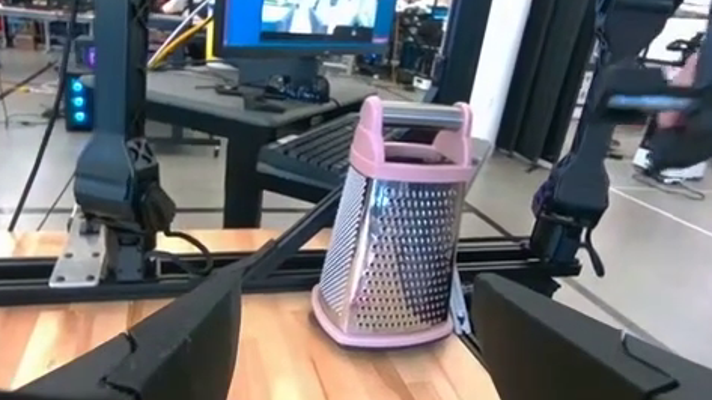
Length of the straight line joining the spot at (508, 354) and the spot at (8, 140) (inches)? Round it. 157 inches
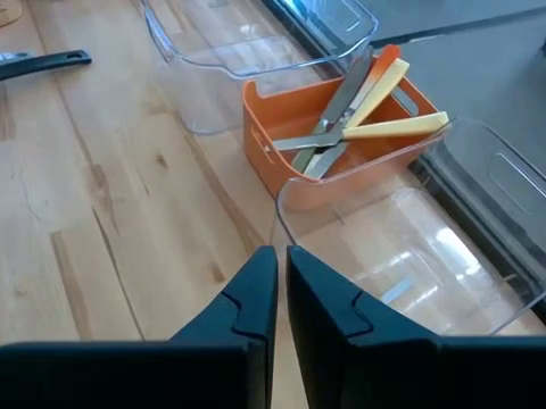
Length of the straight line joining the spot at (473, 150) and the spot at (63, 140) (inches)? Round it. 17 inches
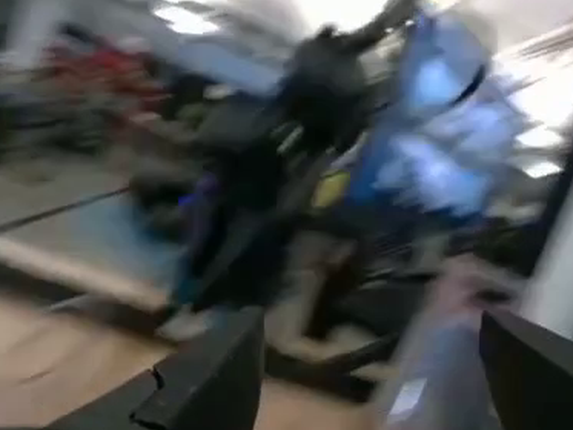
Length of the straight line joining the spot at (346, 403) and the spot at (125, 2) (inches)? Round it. 202 inches
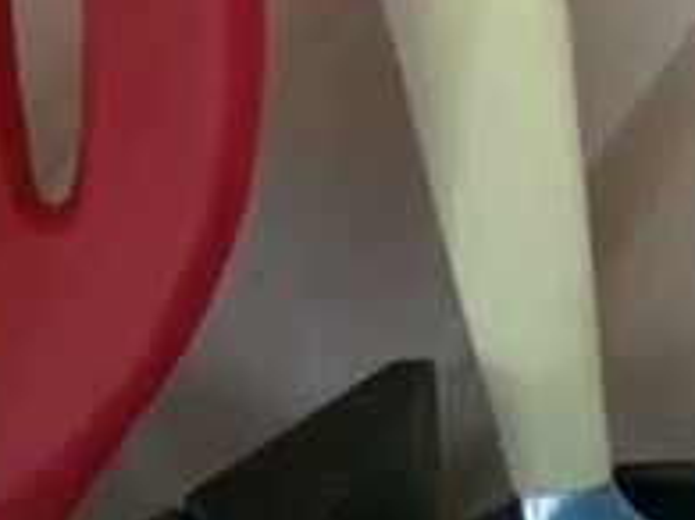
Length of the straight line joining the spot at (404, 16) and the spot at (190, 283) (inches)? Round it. 1 inch
